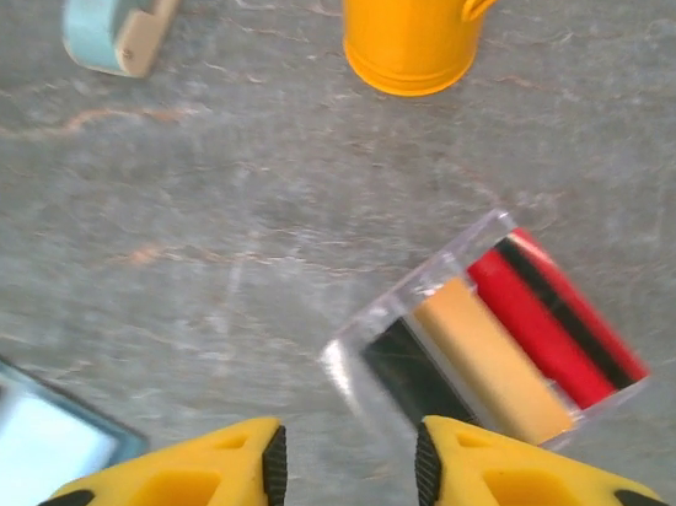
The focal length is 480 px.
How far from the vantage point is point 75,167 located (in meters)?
0.325

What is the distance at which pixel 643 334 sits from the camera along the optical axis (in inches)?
10.67

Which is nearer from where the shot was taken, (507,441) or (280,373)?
(507,441)

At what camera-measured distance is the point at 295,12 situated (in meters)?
0.350

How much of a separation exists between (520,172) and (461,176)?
3.8 centimetres

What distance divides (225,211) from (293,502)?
17.6 cm

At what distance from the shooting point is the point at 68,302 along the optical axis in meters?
0.299

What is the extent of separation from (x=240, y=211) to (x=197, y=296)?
59 millimetres

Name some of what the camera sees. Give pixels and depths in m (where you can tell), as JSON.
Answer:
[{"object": "tan card", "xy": [493, 360], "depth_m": 0.221}, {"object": "red card", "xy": [554, 317], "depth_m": 0.219}, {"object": "clear box", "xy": [376, 323]}, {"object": "dark card", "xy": [413, 378], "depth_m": 0.229}]

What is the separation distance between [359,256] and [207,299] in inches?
3.80

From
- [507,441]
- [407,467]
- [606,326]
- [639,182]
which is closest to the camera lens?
[507,441]

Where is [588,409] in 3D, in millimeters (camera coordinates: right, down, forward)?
(114, 71, 214)

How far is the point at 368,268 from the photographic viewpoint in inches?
11.53

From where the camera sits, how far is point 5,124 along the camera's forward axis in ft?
1.110

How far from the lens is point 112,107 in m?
0.337

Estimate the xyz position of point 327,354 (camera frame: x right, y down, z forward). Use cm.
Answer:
(-0.6, 5.9, 28.0)

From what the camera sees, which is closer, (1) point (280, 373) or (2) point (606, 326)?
(2) point (606, 326)

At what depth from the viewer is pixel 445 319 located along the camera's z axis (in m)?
0.229
